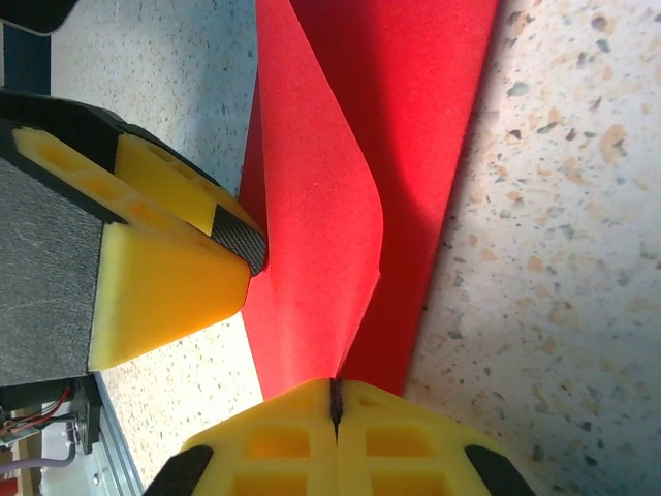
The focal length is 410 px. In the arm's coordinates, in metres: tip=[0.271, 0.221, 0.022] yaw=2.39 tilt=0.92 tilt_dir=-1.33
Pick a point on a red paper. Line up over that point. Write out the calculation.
Red paper: at (368, 82)
Spot straight below the gripper: (384, 386)
Gap right in the image ~ 0.004 m
Gap up in the image ~ 0.075 m
Image right, in the arm's axes = (cos(yaw), sin(yaw)) = (cos(2.39), sin(2.39)) = (-0.731, 0.683)
Image up, in the arm's axes = (-sin(yaw), cos(yaw)) = (-0.683, -0.731)
Move = gap right * image right + gap up * image up = 0.004 * (-0.731, 0.683) + 0.075 * (-0.683, -0.731) = (-0.054, -0.052) m
Goal = tip + move = (0.271, 0.221) + (-0.054, -0.052) = (0.217, 0.169) m
Length of the move = sqrt((-0.054)**2 + (-0.052)**2) = 0.075 m
Lined up before the move (within 0.02 m)? 0.075 >= 0.02, so no
